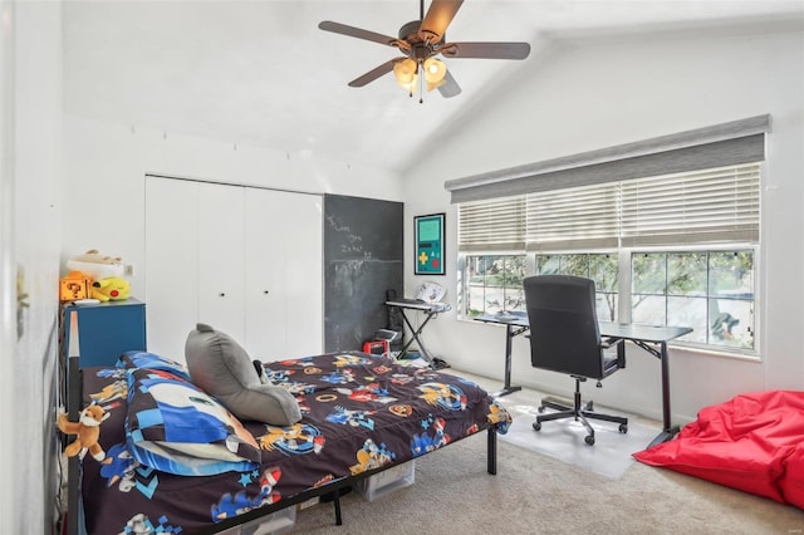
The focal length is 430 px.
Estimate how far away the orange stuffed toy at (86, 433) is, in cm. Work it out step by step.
Edges: (96, 404), (96, 461)
Real size ≈ 14.2 cm
Apparent size = 461 − 404 = 57 px
Depth = focal length × real size ÷ apparent size = 430 × 14.2 ÷ 57 = 107.1 cm
